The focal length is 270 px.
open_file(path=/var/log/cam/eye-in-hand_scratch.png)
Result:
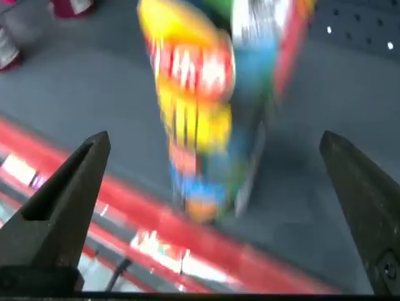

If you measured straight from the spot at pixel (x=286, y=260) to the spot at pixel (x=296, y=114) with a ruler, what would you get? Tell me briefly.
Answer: Estimated: 0.153 meters.
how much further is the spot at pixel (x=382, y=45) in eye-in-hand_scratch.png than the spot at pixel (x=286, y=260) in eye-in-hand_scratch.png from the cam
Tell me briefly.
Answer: Around 0.138 meters, I think.
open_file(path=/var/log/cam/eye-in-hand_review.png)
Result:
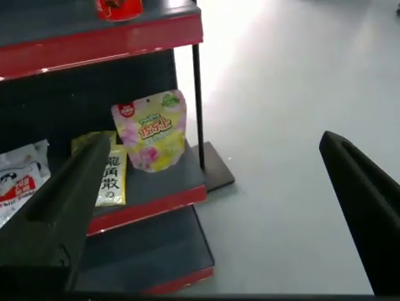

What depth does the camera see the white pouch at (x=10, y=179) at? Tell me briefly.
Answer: Looks like 0.671 meters.
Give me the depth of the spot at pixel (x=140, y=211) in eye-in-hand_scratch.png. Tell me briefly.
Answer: 0.236 meters or so.
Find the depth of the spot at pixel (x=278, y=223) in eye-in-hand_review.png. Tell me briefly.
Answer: Around 1.230 meters.
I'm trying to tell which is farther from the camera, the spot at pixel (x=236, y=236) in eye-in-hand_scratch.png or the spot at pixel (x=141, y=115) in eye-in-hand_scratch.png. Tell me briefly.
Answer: Looks like the spot at pixel (x=141, y=115) in eye-in-hand_scratch.png.
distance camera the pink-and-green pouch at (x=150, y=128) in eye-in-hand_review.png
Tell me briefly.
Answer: Roughly 0.657 meters from the viewpoint.
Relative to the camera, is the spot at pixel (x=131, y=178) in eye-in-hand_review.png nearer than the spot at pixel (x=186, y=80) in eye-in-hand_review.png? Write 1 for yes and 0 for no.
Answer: 1
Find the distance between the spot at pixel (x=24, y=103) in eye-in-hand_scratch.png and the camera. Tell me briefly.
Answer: Roughly 0.302 meters.
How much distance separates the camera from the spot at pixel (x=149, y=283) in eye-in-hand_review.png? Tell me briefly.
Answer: Roughly 0.945 meters from the viewpoint.
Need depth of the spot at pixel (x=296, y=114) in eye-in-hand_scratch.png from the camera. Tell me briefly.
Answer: It's about 0.295 meters away.
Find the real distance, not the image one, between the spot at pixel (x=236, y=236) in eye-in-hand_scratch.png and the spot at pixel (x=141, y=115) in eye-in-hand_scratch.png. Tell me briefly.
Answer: 0.157 meters
